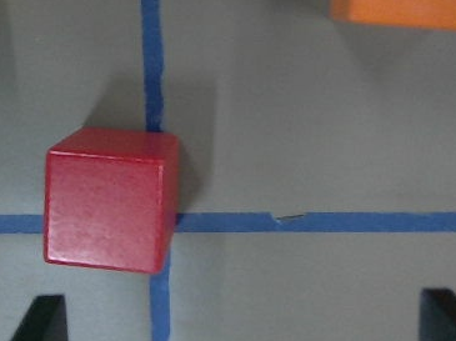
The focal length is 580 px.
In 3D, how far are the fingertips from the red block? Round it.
4 inches
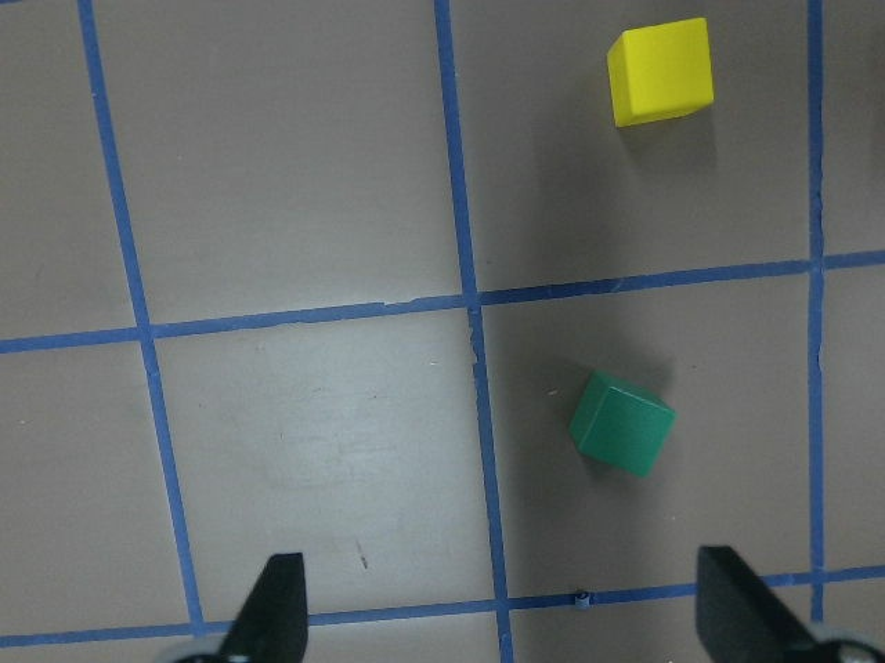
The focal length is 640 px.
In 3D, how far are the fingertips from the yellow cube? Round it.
13 inches
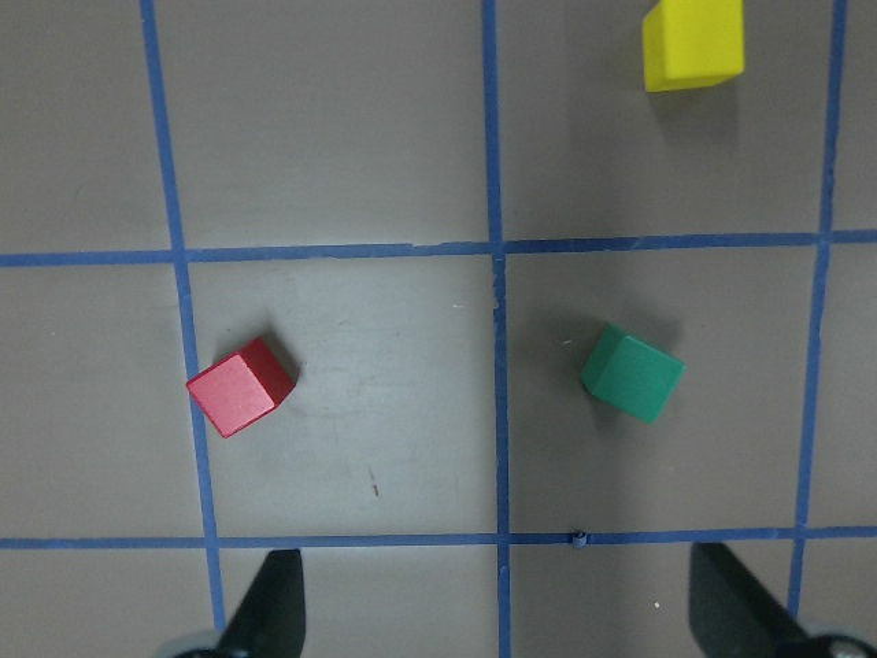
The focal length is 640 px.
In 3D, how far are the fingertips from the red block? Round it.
13 inches
